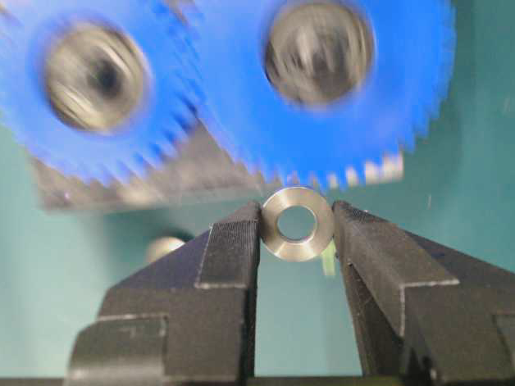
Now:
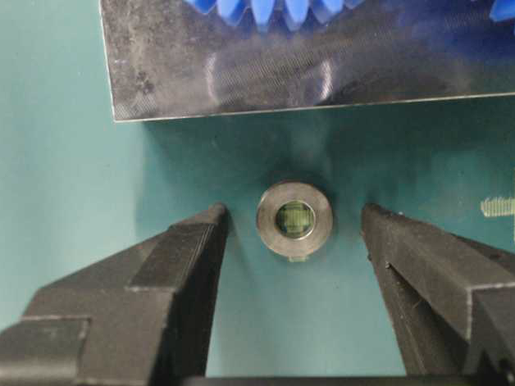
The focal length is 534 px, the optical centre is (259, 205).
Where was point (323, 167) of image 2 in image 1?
[188, 227]
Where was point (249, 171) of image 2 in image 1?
[139, 231]
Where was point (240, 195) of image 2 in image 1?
[134, 247]
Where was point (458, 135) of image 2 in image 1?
hidden
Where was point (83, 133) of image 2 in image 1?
[26, 211]
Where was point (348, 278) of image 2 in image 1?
hidden
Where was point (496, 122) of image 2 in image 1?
hidden
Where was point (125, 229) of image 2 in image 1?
[59, 272]
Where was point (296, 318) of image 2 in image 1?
hidden
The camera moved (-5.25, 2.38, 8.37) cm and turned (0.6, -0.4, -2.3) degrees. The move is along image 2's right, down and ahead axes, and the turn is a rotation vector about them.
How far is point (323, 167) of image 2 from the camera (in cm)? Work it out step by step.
Same point in image 1: (188, 227)
Lens distortion: small
Without the rotation = (188, 227) rotated by (-0.6, 0.4, 2.3) degrees = (191, 230)
Shift in x = 191 − 323 = -132 px
Pixels from centre = 191 − 259 = -68 px
Depth = (focal length × move right − pixels from centre × move ahead) / shift = (534 × (-5.25) − (-68) × 8.37) / (-132) = (-2803.5 − (-569.16)) / (-132) = -2234.34 / (-132) = 16.9 cm
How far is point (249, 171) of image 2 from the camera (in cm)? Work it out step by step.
Same point in image 1: (139, 231)
Lens distortion: small
Without the rotation = (139, 231) rotated by (-0.6, 0.4, 2.3) degrees = (142, 232)
Shift in x = 142 − 249 = -107 px
Pixels from centre = 142 − 259 = -117 px
Depth = (focal length × move right − pixels from centre × move ahead) / shift = (534 × (-5.25) − (-117) × 8.37) / (-107) = (-2803.5 − (-979.29)) / (-107) = -1824.21 / (-107) = 17.0 cm
